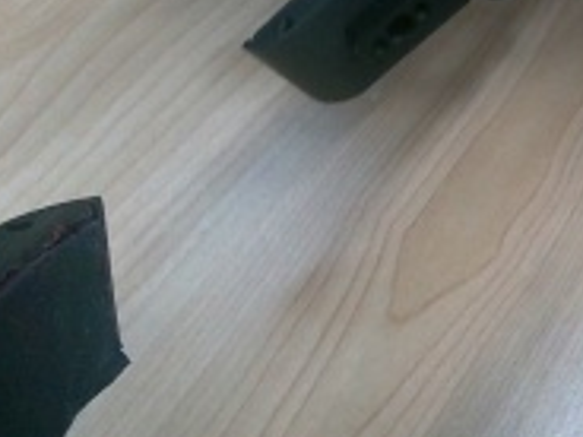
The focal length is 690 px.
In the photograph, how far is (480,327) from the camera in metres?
0.161

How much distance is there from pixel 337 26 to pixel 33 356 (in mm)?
85

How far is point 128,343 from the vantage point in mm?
160

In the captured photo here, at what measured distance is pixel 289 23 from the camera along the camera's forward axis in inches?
5.33

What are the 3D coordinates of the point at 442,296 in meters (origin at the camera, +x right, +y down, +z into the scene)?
(0.037, 0.019, 0.166)

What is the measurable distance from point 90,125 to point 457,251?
10.5cm

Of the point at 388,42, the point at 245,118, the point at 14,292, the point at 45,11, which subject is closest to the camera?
the point at 14,292

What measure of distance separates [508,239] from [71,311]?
0.122 meters

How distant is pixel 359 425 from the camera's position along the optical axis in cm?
14.9

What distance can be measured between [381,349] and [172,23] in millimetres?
122

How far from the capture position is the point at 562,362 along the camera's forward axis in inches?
6.13

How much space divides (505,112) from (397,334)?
3.13 inches

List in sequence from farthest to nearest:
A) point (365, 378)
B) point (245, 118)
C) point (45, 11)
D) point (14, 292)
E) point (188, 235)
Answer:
point (45, 11) → point (245, 118) → point (188, 235) → point (365, 378) → point (14, 292)

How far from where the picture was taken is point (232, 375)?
15.6 centimetres

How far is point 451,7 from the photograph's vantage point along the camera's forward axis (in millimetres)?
131

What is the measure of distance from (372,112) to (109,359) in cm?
12.5

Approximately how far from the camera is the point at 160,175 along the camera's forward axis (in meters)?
0.185

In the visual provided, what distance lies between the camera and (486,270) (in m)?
0.169

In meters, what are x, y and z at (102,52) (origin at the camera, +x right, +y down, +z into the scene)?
(-0.055, -0.049, 0.210)

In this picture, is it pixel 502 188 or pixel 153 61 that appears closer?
pixel 502 188

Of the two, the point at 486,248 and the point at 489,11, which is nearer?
the point at 486,248

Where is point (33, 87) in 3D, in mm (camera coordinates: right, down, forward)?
(-71, -37, 202)
